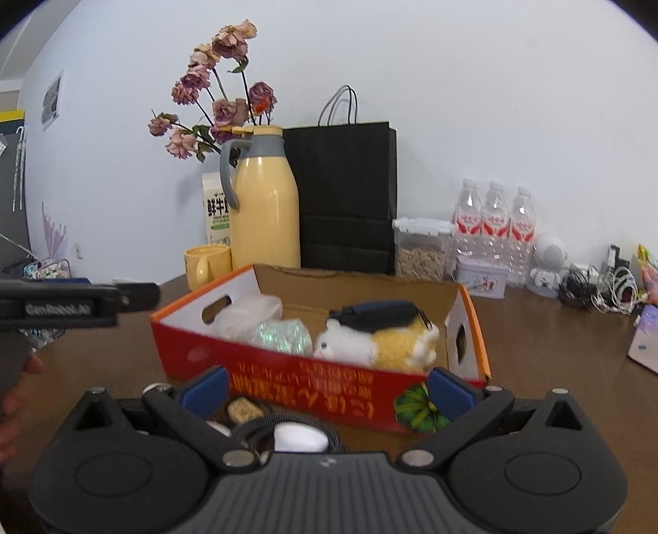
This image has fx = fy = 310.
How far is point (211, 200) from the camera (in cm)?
63.2
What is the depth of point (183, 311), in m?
0.338
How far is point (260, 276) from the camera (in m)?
0.491
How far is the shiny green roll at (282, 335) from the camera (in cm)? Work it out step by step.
Real span ≈ 5.8 cm
Endpoints: (254, 332), (311, 339)
Span in the image = √((311 − 254)² + (339 − 332)²) = 57 px
Distance = focal length × real span / span in the image = 310 × 5.8 / 57 = 31.5 cm
